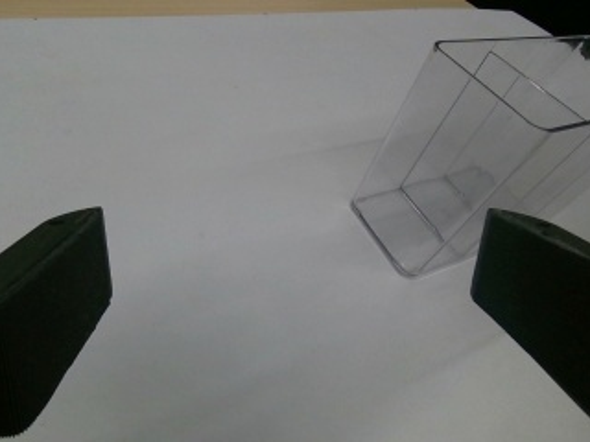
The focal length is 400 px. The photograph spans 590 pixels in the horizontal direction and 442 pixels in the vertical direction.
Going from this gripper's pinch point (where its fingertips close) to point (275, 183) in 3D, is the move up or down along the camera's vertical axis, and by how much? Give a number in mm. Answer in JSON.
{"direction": "up", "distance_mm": 30}

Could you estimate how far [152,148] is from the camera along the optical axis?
0.23 meters

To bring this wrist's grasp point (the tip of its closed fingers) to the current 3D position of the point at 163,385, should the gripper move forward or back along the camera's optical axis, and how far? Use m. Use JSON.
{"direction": "forward", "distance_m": 0.040}

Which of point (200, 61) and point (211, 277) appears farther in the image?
point (200, 61)

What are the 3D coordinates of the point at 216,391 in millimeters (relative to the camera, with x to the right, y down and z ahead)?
(-32, 68, 158)

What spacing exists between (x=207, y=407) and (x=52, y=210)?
121 mm

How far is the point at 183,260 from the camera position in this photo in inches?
7.54

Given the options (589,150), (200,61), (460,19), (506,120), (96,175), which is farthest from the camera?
(460,19)

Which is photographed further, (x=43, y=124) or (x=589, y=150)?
(x=43, y=124)

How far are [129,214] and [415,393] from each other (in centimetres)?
16.0

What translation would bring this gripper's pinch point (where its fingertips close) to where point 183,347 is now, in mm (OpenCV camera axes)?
(-48, 46, 52)

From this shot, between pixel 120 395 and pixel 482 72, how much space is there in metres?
0.22

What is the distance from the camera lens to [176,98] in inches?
10.49

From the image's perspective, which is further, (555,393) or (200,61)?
(200,61)

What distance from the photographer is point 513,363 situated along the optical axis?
20.5cm

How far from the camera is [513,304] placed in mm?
85

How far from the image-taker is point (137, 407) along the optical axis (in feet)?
0.48

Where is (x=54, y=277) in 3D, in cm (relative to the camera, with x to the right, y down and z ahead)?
(-4.4, 1.0, 7.0)

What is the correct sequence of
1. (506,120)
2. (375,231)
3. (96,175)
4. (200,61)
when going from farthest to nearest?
(200,61)
(375,231)
(96,175)
(506,120)

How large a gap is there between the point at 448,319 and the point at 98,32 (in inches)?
12.25

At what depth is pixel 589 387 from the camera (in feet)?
0.24

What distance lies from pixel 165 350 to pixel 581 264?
5.70 inches

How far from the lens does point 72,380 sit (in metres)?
0.15

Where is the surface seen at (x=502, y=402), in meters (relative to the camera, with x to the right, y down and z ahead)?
(0.095, 0.084, 0.190)

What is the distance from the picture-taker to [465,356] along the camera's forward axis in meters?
0.20

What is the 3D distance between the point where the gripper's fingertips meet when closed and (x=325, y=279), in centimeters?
9.6
